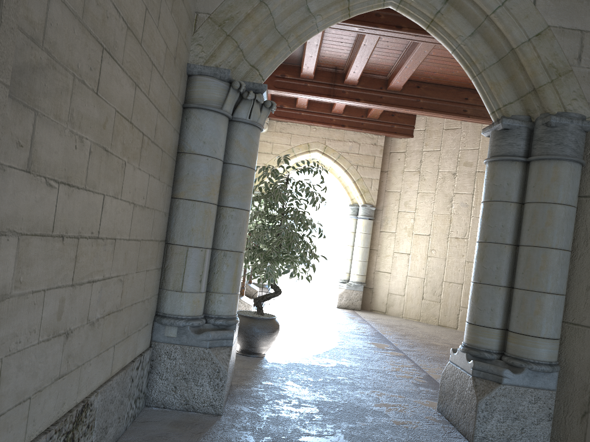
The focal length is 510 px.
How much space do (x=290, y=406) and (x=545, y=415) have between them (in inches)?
52.7

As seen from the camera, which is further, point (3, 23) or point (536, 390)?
point (536, 390)

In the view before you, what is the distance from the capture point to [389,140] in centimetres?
866

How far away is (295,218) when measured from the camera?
3864 millimetres

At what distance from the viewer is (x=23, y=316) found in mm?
1184

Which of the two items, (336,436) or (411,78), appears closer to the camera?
(336,436)

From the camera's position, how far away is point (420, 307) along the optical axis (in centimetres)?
798

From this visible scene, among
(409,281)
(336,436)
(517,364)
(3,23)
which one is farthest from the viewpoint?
(409,281)

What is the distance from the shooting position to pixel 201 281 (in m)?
2.62

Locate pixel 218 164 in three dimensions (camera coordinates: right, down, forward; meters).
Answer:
(-0.40, -0.41, 2.63)

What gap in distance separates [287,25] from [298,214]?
1465mm

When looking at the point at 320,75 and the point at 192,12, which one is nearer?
the point at 192,12

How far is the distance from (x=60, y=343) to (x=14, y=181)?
544 millimetres

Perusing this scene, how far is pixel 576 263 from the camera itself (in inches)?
107

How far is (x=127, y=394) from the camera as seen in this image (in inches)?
84.9

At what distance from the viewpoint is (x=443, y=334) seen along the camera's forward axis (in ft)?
22.4

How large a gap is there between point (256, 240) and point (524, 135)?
2.01m

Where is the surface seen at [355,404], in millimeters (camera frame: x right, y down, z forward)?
(360, 960, 3056)

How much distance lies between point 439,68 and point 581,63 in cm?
388

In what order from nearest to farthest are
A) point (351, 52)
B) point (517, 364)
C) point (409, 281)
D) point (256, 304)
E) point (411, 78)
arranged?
point (517, 364) < point (256, 304) < point (351, 52) < point (411, 78) < point (409, 281)

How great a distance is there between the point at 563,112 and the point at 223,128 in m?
1.76

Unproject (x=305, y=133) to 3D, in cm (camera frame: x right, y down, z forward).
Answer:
(18, -184, 843)

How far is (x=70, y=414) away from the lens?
1529mm
